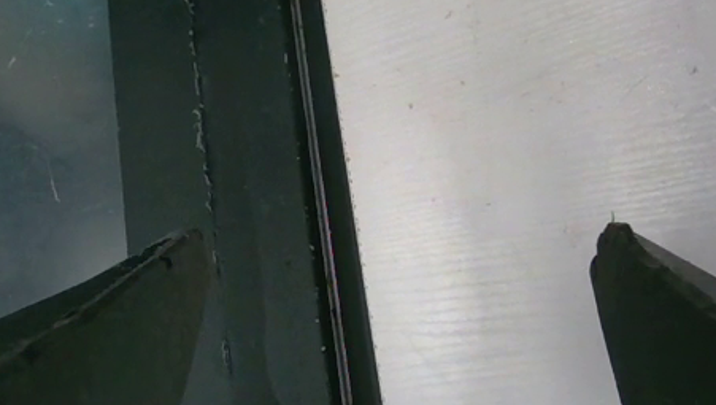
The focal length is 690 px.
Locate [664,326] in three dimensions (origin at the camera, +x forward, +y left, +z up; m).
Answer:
(0.108, -0.049, -0.020)

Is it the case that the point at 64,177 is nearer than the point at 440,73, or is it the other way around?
the point at 440,73

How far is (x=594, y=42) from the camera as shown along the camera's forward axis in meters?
0.301

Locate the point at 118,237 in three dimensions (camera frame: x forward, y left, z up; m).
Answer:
(0.437, 0.147, -0.021)

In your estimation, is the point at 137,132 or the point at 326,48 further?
the point at 137,132

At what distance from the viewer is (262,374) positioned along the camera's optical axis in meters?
0.380

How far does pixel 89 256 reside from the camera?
17.63 inches

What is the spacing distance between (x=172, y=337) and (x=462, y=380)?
221 millimetres

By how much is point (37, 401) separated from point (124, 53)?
0.387m

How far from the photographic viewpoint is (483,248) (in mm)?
323

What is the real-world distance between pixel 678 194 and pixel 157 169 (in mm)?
291

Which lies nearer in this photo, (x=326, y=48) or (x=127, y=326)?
(x=127, y=326)

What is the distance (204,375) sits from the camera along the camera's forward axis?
0.397 meters

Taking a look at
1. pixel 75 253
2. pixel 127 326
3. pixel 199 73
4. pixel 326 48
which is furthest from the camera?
pixel 75 253

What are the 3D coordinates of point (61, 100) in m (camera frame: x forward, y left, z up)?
(0.465, 0.196, 0.068)

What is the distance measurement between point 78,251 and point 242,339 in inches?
5.47

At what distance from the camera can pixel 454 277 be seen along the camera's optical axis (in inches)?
12.97

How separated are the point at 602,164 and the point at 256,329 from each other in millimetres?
203

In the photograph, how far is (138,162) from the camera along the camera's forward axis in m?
0.428

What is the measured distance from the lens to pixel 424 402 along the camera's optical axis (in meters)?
0.335

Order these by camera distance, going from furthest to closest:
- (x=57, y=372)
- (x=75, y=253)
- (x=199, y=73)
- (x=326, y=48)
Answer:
(x=75, y=253) → (x=199, y=73) → (x=326, y=48) → (x=57, y=372)

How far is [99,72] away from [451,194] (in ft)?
0.838

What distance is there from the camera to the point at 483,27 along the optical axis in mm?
326
